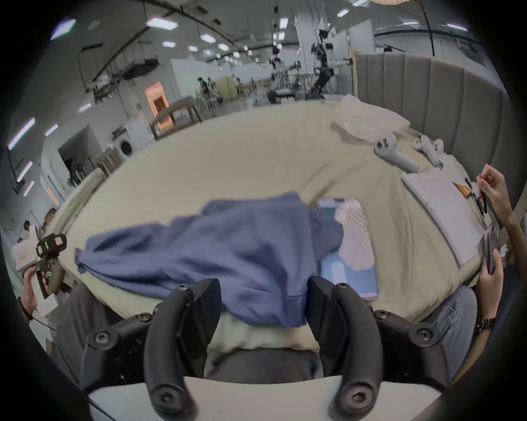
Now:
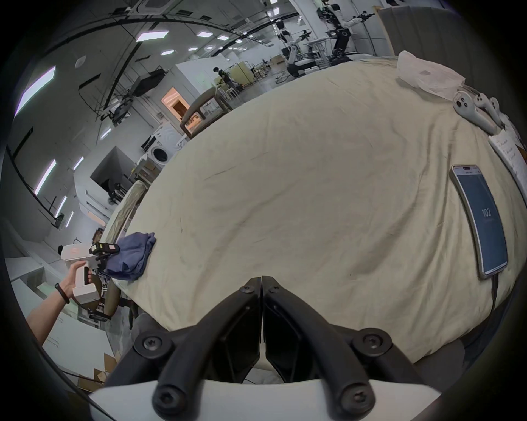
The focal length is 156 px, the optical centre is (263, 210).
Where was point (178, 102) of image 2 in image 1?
[160, 97]
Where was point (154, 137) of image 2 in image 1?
[125, 128]
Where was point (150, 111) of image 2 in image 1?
[131, 98]
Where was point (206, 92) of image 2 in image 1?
[184, 99]
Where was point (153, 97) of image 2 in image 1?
[138, 86]
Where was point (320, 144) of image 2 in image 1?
[226, 171]
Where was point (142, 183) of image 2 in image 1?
[101, 172]
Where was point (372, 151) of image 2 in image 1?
[256, 181]
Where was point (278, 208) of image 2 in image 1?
[179, 212]
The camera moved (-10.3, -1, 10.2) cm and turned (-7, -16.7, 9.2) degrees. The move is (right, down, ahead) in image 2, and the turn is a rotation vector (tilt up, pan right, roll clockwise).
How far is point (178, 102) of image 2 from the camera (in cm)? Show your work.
Same point in image 1: (160, 97)
Lens distortion: too large to triangulate
Depth ~ 557.5 cm
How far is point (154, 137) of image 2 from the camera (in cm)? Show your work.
Same point in image 1: (125, 128)
Lens distortion: too large to triangulate
Depth ~ 220.6 cm
